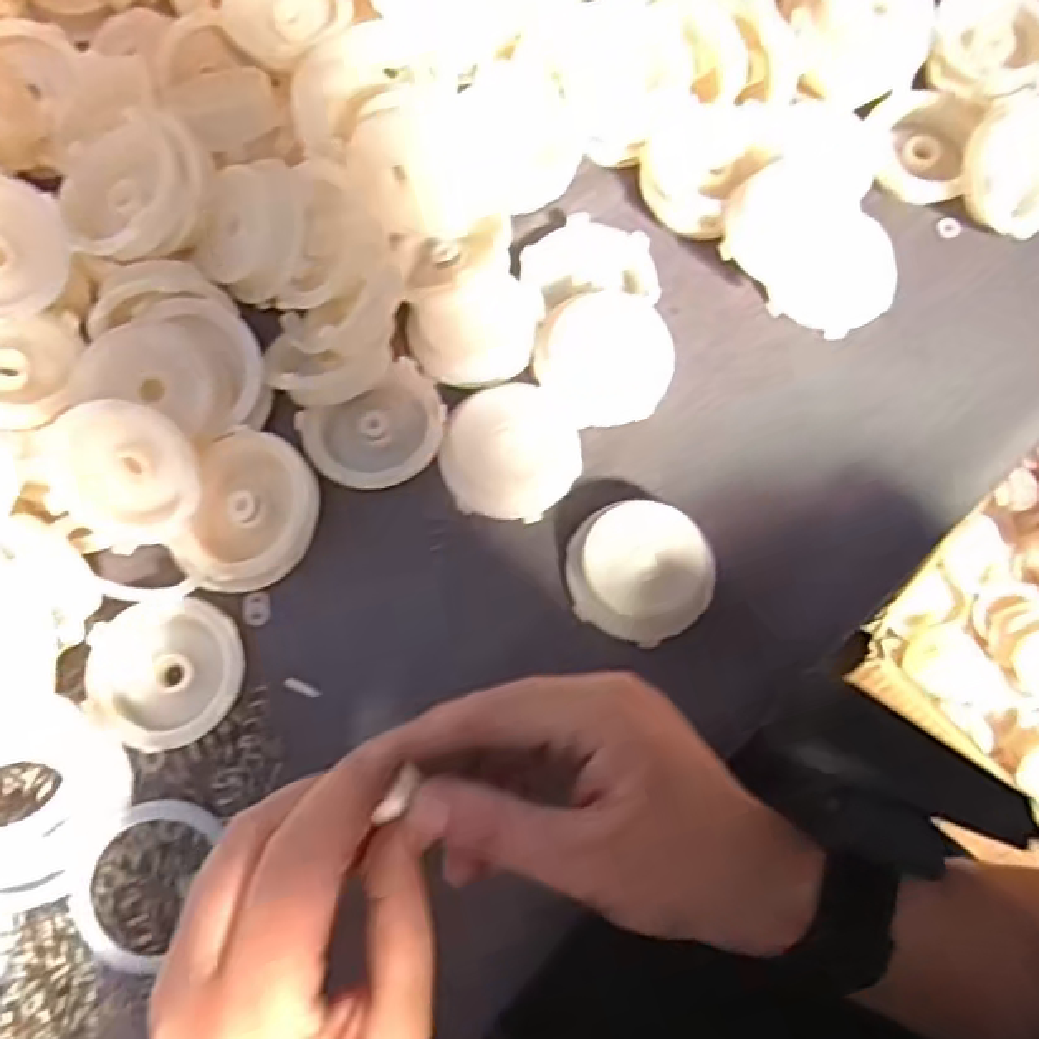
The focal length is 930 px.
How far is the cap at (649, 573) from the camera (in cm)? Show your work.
Edges: (564, 573), (716, 573)
Actual span ≈ 5.7 cm
Apparent span = 716 − 564 = 152 px
Distance = focal length × actual span ÷ apparent span = 930 × 5.7 ÷ 152 = 34.9 cm
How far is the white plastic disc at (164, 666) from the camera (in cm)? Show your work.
Edges: (84, 675), (244, 675)
Actual span ≈ 5.8 cm
Apparent span = 244 − 84 = 160 px
Distance = focal length × actual span ÷ apparent span = 930 × 5.8 ÷ 160 = 33.7 cm
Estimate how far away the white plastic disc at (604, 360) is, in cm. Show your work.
Edges: (532, 361), (675, 361)
Actual span ≈ 5.8 cm
Apparent span = 675 − 532 = 143 px
Distance = focal length × actual span ÷ apparent span = 930 × 5.8 ÷ 143 = 37.7 cm
